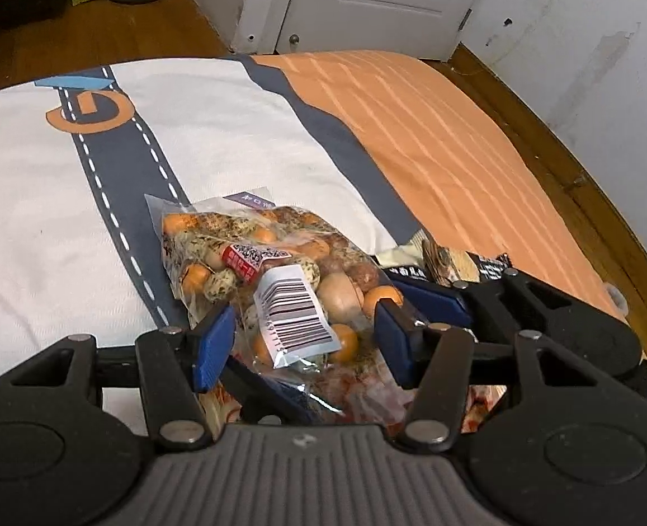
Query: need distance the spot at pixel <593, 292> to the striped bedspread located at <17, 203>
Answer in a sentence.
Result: My estimate is 498 millimetres.
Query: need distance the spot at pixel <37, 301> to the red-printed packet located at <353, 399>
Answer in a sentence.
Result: My estimate is 184 millimetres.
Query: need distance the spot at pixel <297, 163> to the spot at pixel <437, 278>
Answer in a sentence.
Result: My estimate is 149 millimetres.
